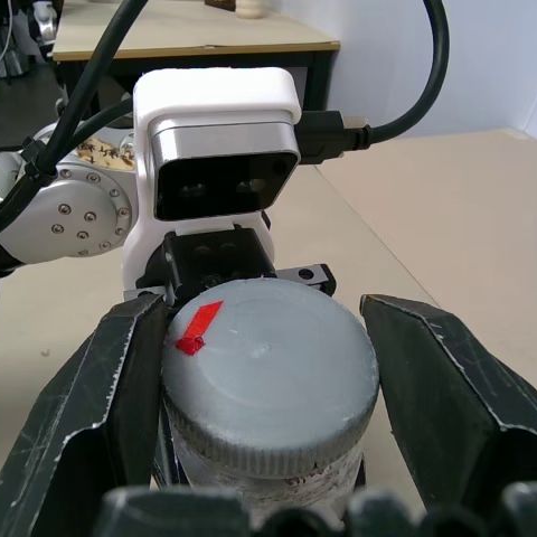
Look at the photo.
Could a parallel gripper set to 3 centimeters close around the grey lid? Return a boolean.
false
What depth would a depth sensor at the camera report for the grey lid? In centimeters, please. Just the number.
8.4
